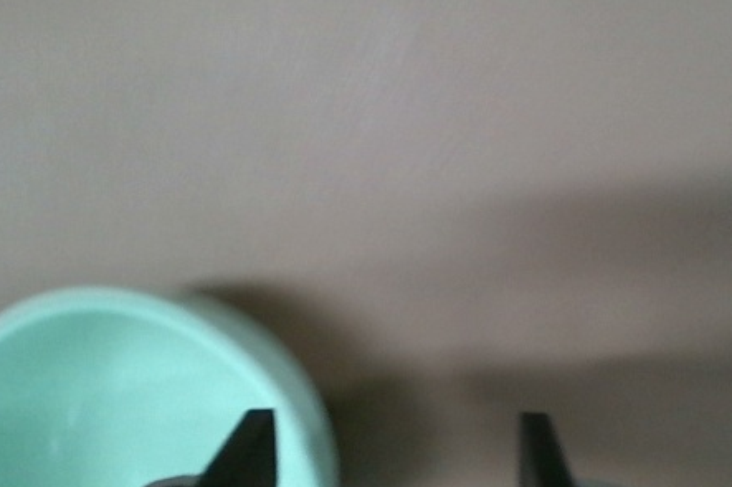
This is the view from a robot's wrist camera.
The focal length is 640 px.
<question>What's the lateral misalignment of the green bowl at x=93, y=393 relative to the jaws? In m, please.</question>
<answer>0.122 to the left</answer>
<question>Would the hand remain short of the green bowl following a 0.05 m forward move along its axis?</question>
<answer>Yep.</answer>
